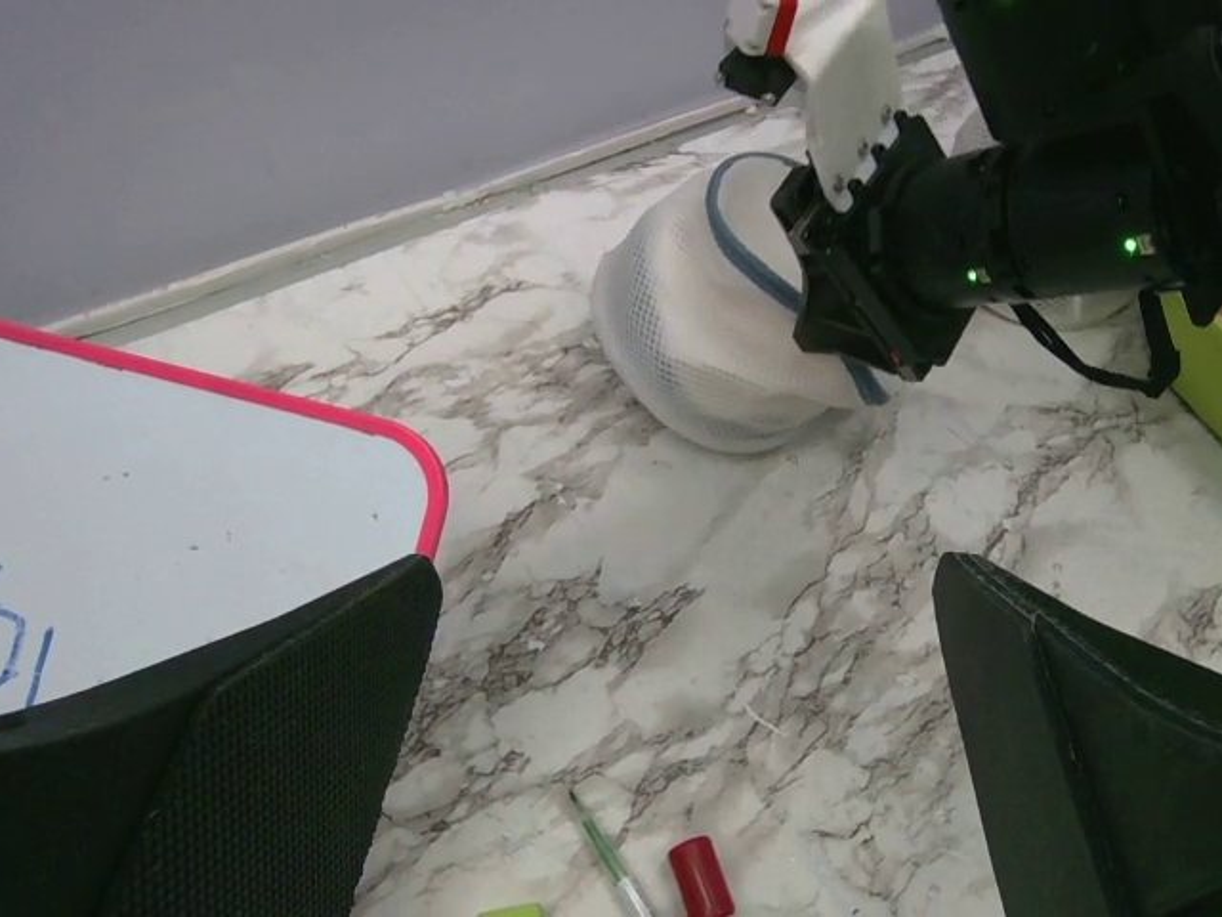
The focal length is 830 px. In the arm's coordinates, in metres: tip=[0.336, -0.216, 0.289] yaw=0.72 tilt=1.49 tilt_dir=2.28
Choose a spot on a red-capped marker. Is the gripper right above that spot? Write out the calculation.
Red-capped marker: at (692, 858)
Spot straight below the gripper: (648, 861)
Error right in the picture ~ 0.019 m
Error up in the picture ~ -0.002 m
Picture right, in the arm's axes = (cos(yaw), sin(yaw)) = (cos(0.72), sin(0.72)) = (0.752, 0.659)
Picture up, in the arm's axes = (-sin(yaw), cos(yaw)) = (-0.659, 0.752)
Move = error right * picture right + error up * picture up = 0.019 * (0.752, 0.659) + (-0.002) * (-0.659, 0.752) = (0.016, 0.011) m
Target = tip + move = (0.336, -0.216) + (0.016, 0.011) = (0.352, -0.205) m
Distance to move = sqrt(0.016**2 + 0.011**2) = 0.019 m
Lined up (within 0.02 m)? 0.019 < 0.02, so yes
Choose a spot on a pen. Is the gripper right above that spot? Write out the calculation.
Pen: at (596, 839)
Spot straight below the gripper: (648, 861)
Error right in the picture ~ -0.023 m
Error up in the picture ~ 0.007 m
Picture right, in the arm's axes = (cos(yaw), sin(yaw)) = (cos(0.72), sin(0.72)) = (0.752, 0.659)
Picture up, in the arm's axes = (-sin(yaw), cos(yaw)) = (-0.659, 0.752)
Move = error right * picture right + error up * picture up = -0.023 * (0.752, 0.659) + 0.007 * (-0.659, 0.752) = (-0.022, -0.010) m
Target = tip + move = (0.336, -0.216) + (-0.022, -0.010) = (0.314, -0.226) m
Distance to move = sqrt((-0.022)**2 + (-0.010)**2) = 0.024 m
Lined up (within 0.02 m)? 0.024 >= 0.02, so no
